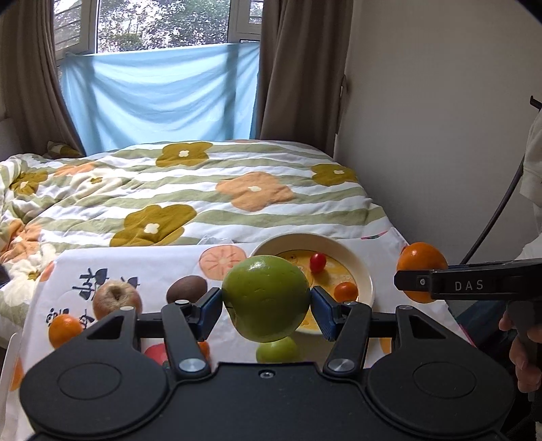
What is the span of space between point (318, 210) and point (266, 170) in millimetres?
342

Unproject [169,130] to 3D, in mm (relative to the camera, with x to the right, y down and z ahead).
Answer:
(-637, -684, 1473)

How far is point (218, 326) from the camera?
1.088ft

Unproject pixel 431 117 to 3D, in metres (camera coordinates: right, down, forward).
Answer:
(0.650, -0.466, 0.763)

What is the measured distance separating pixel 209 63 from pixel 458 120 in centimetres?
138.5

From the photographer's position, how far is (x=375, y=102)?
3.524 ft

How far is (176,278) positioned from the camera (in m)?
0.390

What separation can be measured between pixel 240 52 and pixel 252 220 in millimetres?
1178

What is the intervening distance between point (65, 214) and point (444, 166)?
1.497 meters

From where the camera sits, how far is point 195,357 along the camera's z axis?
65mm

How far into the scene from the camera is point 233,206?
877 mm

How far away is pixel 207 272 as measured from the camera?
405 millimetres

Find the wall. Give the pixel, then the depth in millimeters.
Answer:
[440, 136], 741 millimeters

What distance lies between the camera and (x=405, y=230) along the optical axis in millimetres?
1017

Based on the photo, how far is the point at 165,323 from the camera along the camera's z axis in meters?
0.086

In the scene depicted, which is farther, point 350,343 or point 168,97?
point 168,97

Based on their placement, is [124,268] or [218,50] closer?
[124,268]

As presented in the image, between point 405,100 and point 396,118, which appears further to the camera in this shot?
point 396,118
